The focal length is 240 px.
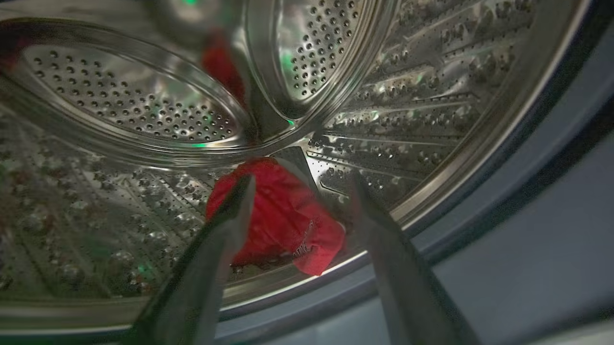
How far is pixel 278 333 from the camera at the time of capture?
186mm

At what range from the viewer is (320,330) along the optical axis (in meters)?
0.18

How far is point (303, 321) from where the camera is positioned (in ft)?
0.62

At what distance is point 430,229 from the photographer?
16.3 cm

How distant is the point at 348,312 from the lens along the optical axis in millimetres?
183

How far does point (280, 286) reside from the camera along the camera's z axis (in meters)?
0.21

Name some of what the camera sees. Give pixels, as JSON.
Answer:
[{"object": "red garment", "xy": [283, 221]}, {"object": "steel drum", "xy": [135, 101]}]

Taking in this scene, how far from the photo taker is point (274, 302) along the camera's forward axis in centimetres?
20.2

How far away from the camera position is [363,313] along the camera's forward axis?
177 mm
